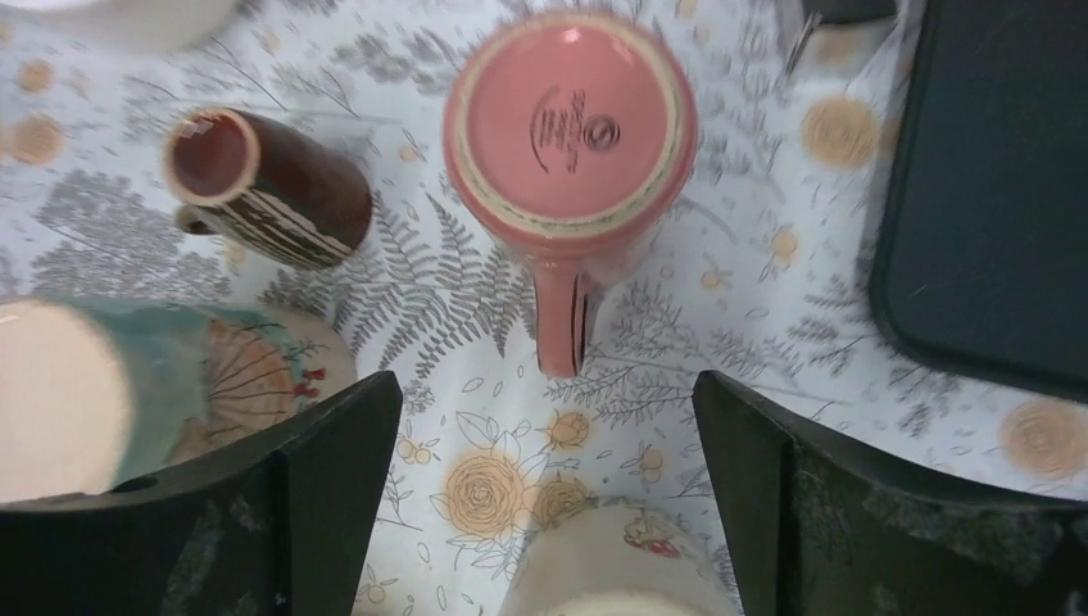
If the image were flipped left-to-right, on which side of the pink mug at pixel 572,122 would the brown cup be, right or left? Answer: right
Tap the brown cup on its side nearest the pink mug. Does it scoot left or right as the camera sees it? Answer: left
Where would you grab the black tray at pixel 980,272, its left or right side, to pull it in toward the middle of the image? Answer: left
